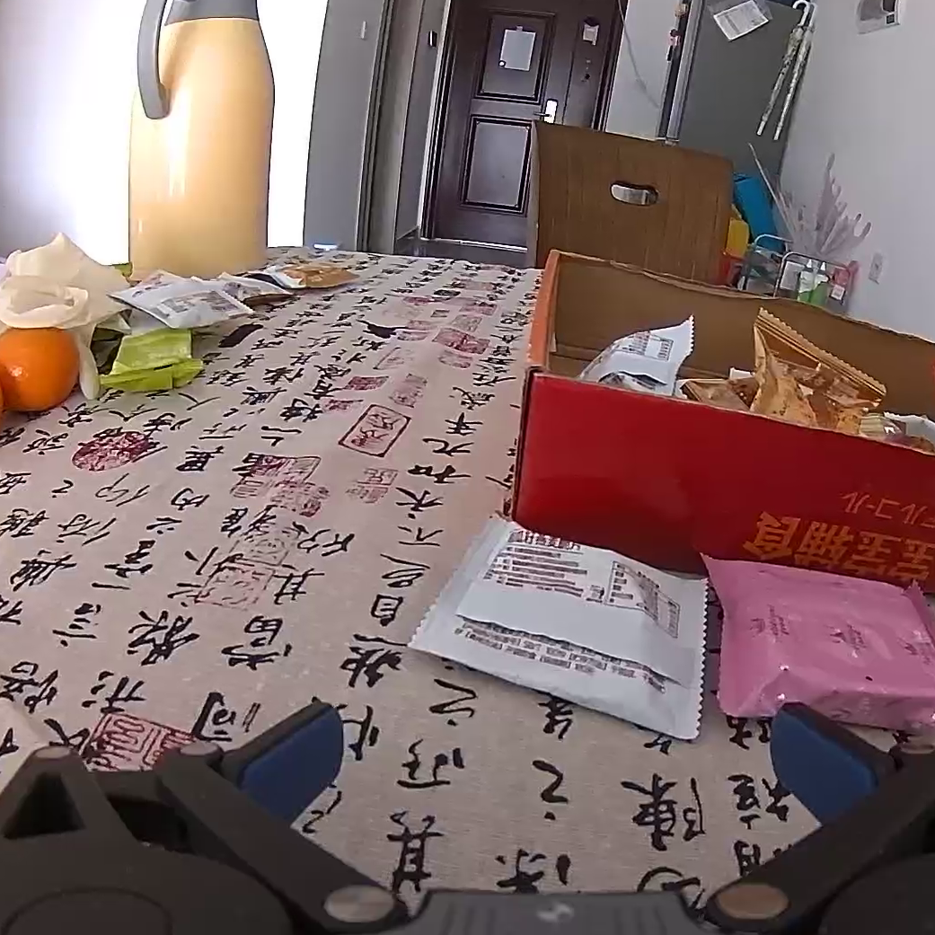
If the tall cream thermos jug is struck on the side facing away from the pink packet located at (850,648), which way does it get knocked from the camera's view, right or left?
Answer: right
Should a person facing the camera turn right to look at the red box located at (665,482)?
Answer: no
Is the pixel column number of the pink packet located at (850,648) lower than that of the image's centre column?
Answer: no
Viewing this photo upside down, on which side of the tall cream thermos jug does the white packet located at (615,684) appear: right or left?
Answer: left
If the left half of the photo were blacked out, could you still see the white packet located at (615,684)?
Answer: yes
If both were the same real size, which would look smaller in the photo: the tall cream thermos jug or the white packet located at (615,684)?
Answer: the tall cream thermos jug
